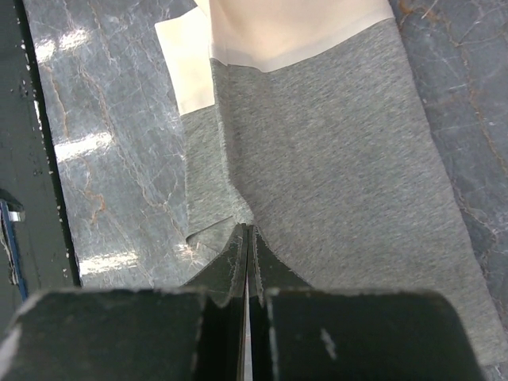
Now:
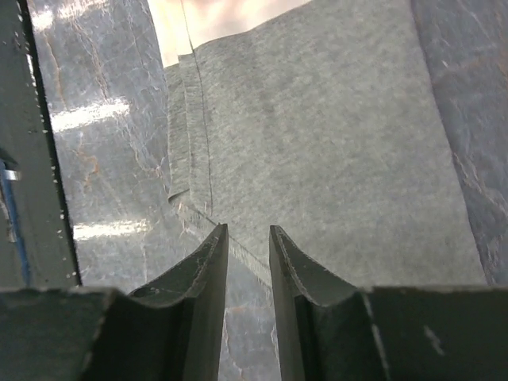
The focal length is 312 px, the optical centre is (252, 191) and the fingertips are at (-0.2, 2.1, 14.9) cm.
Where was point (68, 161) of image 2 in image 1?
[74, 200]
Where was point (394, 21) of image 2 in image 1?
[398, 72]
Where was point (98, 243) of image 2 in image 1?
[104, 279]
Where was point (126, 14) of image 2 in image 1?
[132, 63]
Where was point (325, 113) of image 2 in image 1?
[339, 153]
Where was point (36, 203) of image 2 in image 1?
[41, 243]
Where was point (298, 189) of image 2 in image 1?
[321, 227]
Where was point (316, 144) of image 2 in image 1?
[334, 181]
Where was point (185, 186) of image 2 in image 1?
[202, 226]
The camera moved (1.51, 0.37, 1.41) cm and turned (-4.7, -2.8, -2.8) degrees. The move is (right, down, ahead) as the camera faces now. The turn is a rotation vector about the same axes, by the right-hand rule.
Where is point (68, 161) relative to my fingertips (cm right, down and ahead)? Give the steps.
In image 1: (74, 200)
Lens distortion: small
With the camera's turn undone = (74, 200) rotated by (4.7, 2.8, 2.8) degrees = (94, 166)
Shift in x = 94 − 68 = 26 px
Pixels from centre = 94 − 252 = -158 px
Depth = (focal length × move right − pixels from centre × move ahead) / shift = (312 × 1.51 − (-158) × 1.41) / 26 = (471.12 − (-222.78)) / 26 = 693.9 / 26 = 26.7 cm
Right of the camera ≈ -15.9 cm
Down from the camera ≈ -2.6 cm
Offset = (right, down, depth) − fingertips = (-15.9, -2.6, 26.7) − (-0.2, 2.1, 14.9) = (-15.7, -4.7, 11.8) cm
Between the fingers? no
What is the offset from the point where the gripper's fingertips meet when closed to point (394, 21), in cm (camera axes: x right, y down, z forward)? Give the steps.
In image 1: (398, 72)
Lens distortion: too large to triangulate
Estimated depth ≈ 17.8 cm
Right of the camera ≈ 8.2 cm
Down from the camera ≈ -9.9 cm
Offset = (right, down, depth) − fingertips = (8.2, -9.9, 17.8) − (-0.2, 2.1, 14.9) = (8.4, -12.0, 2.9) cm
Between the fingers? no
